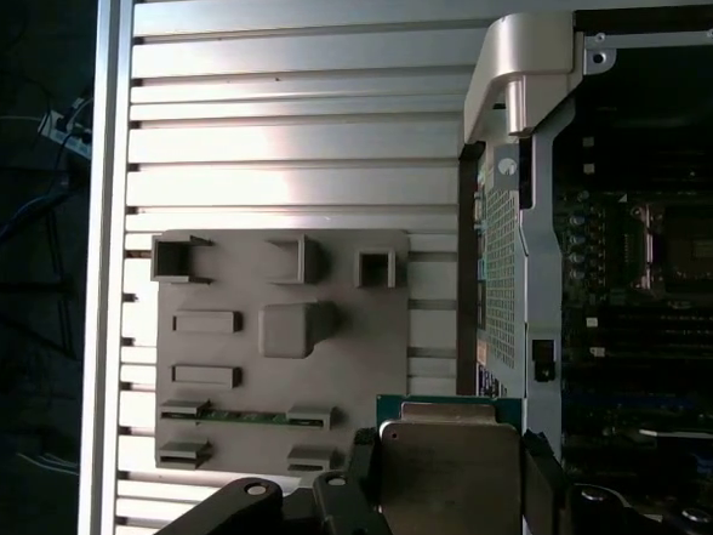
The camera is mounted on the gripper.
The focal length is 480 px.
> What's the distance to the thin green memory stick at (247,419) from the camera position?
0.388 meters
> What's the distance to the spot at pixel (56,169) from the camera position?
1.298 meters
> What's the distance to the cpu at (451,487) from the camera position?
0.147 meters
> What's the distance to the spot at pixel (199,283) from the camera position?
0.395 meters
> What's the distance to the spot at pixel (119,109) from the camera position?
0.437 meters
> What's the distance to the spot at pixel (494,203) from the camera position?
0.315 meters
